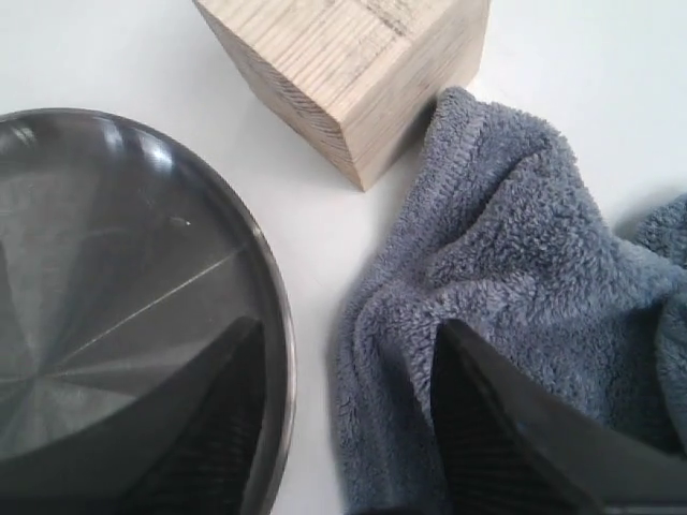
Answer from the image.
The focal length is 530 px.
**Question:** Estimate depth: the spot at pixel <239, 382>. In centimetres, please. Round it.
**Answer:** Approximately 9 centimetres.

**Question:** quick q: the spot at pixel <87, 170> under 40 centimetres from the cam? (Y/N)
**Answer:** Y

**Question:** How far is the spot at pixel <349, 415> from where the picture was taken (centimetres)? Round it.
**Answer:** Looks like 23 centimetres.

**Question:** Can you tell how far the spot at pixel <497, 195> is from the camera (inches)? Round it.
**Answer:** Roughly 8 inches from the viewpoint.

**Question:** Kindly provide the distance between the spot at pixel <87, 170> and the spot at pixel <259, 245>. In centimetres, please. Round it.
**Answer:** Straight line: 10 centimetres.

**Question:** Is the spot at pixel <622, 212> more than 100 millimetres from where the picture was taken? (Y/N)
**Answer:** Y

